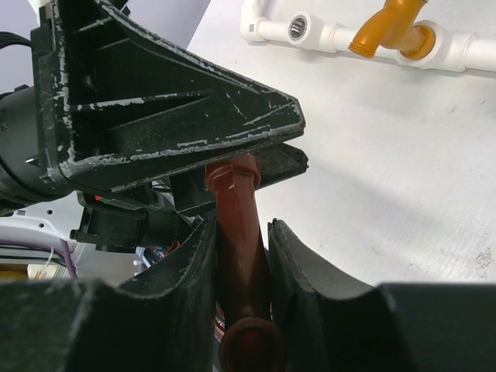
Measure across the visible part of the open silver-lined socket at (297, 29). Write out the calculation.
Real span ≈ 2.6 cm
Endpoints: (297, 16), (297, 39)
Span in pixels = 39 - 16 = 23 px
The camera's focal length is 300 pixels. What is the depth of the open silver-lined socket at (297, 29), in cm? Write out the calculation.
Depth = focal length * real span / span in pixels = 300 * 2.6 / 23 = 33.9 cm
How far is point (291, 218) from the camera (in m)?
0.371
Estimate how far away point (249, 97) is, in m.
0.111
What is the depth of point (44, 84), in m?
0.115
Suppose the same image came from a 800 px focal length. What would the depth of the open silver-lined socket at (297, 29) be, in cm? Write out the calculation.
Depth = focal length * real span / span in pixels = 800 * 2.6 / 23 = 90.4 cm
